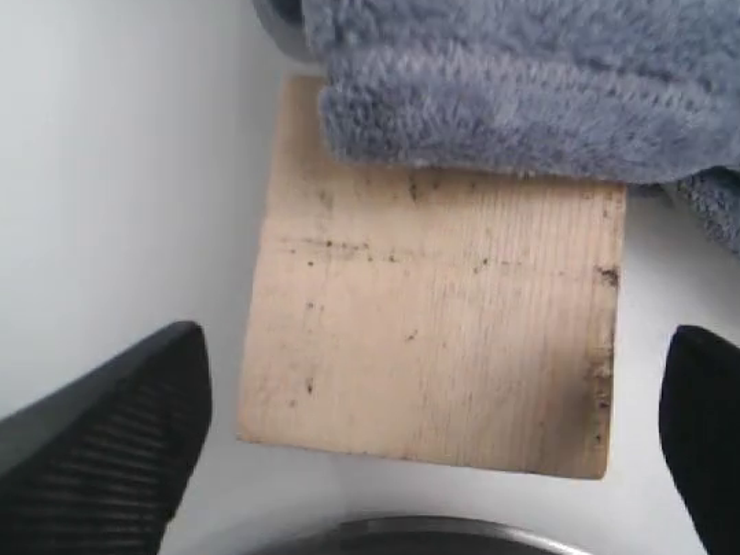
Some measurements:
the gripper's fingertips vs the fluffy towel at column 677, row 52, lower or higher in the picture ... lower
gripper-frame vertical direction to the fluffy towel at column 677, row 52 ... up
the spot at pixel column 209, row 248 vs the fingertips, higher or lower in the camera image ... higher
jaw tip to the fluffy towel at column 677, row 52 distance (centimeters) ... 8
